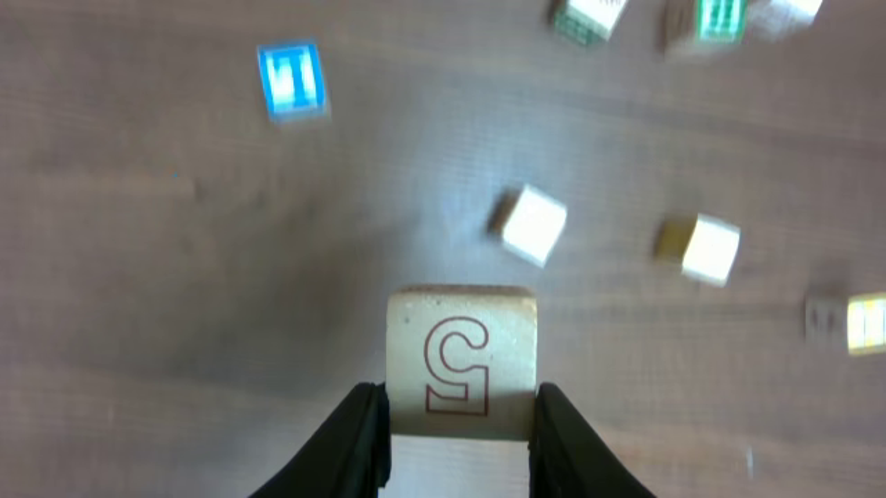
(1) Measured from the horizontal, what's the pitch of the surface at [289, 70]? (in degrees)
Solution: 5°
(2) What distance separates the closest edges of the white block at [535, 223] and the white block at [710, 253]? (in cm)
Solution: 8.0 centimetres
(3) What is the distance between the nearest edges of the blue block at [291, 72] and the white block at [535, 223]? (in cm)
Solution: 11.6 centimetres
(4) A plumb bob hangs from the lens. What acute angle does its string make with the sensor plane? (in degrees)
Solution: 82°
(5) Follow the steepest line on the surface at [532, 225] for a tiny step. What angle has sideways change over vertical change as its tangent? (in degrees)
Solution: 88°
